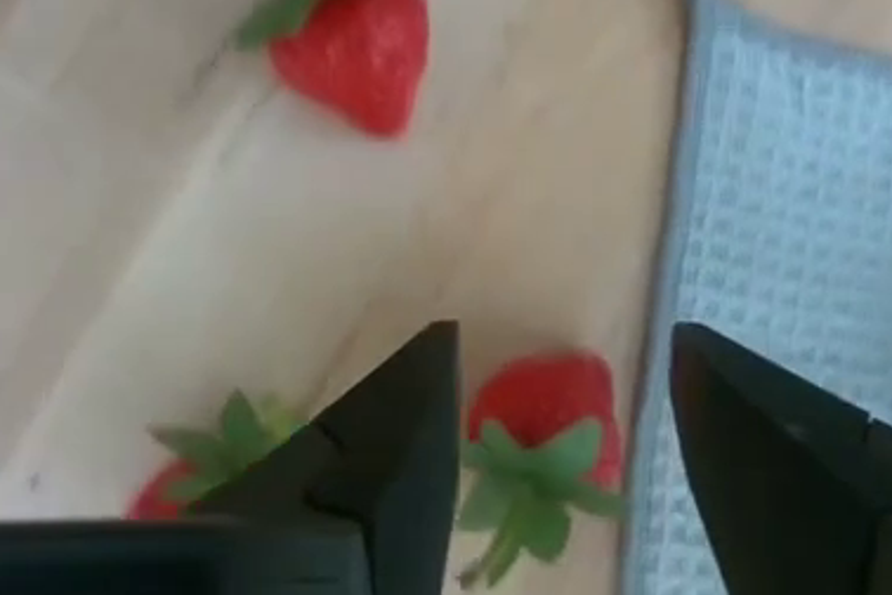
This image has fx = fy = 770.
- How far to go forward till I'm level with the strawberry?
- 0.043 meters ahead.
- Sideways distance, fingertips to the strawberry?
- Estimate: 0.005 meters left.
- In the image seen by the wrist camera, must the arm shift upward or downward to aim at the strawberry?
- Nudge it down.
